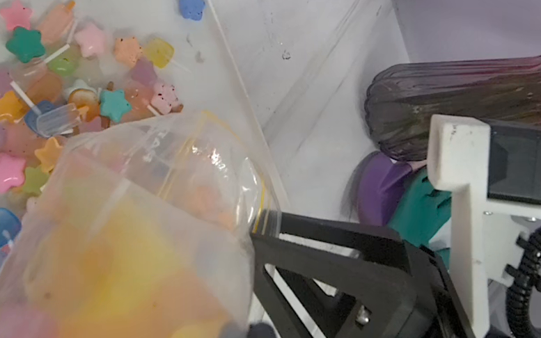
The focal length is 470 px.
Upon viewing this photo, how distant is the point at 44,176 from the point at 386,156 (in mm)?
363

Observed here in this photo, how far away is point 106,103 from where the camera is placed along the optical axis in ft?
1.077

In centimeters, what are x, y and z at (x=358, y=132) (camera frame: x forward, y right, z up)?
(52.5, 9.7, 4.1)

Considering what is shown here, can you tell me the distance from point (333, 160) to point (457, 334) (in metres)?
0.291

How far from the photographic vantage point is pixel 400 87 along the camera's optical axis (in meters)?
0.502

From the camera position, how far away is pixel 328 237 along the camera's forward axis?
0.264 m

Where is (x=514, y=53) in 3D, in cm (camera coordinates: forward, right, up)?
(56.6, 29.6, 13.4)

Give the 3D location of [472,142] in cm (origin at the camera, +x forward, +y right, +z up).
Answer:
(21.1, 8.9, 1.3)

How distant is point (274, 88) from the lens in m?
0.450

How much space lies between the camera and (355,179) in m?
0.519

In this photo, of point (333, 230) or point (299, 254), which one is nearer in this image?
point (299, 254)

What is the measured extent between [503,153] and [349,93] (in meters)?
0.315

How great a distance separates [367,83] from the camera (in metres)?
0.535

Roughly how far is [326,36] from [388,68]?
8.4 centimetres

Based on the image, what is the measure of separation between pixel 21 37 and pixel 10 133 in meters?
0.060

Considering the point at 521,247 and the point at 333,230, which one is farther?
the point at 333,230

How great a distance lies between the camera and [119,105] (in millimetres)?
334

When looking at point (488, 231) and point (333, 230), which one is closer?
point (488, 231)

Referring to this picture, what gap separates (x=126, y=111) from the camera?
1.108 feet

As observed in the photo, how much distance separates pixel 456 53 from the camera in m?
0.616

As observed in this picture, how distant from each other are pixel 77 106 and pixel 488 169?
0.828 ft
